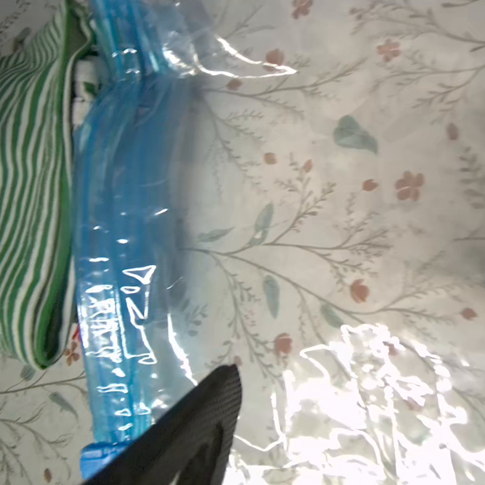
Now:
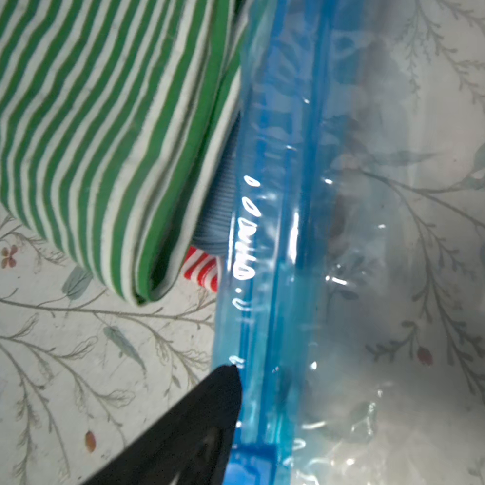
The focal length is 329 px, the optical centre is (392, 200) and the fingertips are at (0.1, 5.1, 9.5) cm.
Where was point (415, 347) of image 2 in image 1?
[231, 356]
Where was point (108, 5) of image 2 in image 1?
[9, 190]
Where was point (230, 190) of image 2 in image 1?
[79, 289]
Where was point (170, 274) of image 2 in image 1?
[60, 346]
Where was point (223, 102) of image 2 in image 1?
[72, 238]
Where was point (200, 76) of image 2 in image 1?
[58, 227]
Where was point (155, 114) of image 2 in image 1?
[35, 254]
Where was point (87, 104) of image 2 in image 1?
[1, 255]
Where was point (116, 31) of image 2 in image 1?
[15, 205]
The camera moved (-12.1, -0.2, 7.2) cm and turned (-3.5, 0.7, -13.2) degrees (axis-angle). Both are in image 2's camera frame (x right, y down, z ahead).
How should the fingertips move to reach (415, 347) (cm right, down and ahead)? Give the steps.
Same point in image 1: (231, 356)
Lens distortion: small
Without the rotation = (231, 356) rotated by (3.5, -0.7, 13.2) degrees = (201, 293)
Parallax in x = 201 − 415 = -214 px
Pixels from centre = 201 − 392 = -191 px
Depth = (focal length × move right − pixels from centre × move ahead) / parallax = (329 × (-12.1) − (-191) × 7.2) / (-214) = (-3980.9 − (-1375.2)) / (-214) = -2605.7 / (-214) = 12.2 cm
Right of the camera ≈ 0.8 cm
Down from the camera ≈ 5.1 cm
From the fingertips = (right, down, depth) − fingertips = (0.8, 5.1, 12.2) − (0.1, 5.1, 9.5) = (0.7, 0.0, 2.7) cm
Between the fingers? no
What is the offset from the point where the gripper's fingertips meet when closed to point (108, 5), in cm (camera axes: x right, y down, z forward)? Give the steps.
Same point in image 1: (9, 190)
Lens distortion: small
Without the rotation = (9, 190) rotated by (3.5, -0.7, 13.2) degrees = (10, 80)
Parallax in x = 10 − 108 = -98 px
Pixels from centre = 10 − 392 = -382 px
Depth = (focal length × move right − pixels from centre × move ahead) / parallax = (329 × (-12.1) − (-382) × 7.2) / (-98) = (-3980.9 − (-2750.4)) / (-98) = -1230.5 / (-98) = 12.6 cm
Right of the camera ≈ -10.9 cm
Down from the camera ≈ -7.0 cm
From the fingertips = (right, down, depth) − fingertips = (-10.9, -7.0, 12.6) − (0.1, 5.1, 9.5) = (-11.0, -12.1, 3.1) cm
Between the fingers? no
